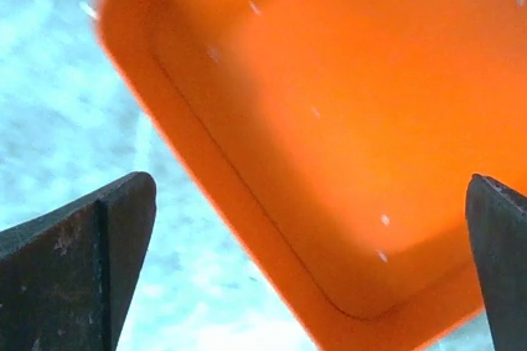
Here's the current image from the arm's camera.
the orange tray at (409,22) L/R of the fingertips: right
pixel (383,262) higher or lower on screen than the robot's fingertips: lower
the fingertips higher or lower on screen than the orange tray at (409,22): lower
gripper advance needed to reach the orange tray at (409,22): 114mm
